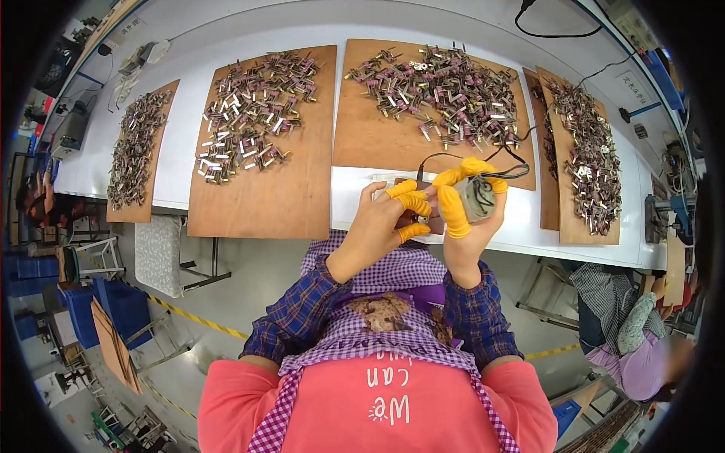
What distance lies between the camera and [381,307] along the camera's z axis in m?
0.37

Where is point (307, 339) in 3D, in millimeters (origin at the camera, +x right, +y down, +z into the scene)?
(-80, 174, 342)

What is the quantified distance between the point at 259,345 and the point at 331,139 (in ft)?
1.14

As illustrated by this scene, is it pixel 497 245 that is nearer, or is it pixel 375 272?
pixel 497 245

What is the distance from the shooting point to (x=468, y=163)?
0.18 m

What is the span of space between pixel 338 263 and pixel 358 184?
0.14 metres

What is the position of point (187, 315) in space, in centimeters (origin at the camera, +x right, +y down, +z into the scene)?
(-118.6, 58.4, 123.1)

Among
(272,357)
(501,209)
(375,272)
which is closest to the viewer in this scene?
(501,209)

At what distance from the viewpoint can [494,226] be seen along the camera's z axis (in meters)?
0.20

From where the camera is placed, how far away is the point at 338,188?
1.255 feet

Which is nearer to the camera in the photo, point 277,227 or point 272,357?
point 272,357

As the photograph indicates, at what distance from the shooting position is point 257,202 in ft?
1.25

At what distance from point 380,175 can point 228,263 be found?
117.0 cm

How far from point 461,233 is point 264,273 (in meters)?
1.29

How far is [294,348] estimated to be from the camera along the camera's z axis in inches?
13.21

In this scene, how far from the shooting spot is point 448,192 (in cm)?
17.7

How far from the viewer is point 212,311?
4.146 ft

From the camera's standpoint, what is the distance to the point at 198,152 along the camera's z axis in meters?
0.38

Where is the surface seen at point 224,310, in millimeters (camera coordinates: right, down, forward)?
(-870, 514, 1280)

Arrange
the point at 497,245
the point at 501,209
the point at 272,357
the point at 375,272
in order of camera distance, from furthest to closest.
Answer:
1. the point at 375,272
2. the point at 497,245
3. the point at 272,357
4. the point at 501,209

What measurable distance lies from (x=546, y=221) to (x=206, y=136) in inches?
28.18

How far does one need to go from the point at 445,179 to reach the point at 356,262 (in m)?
0.16
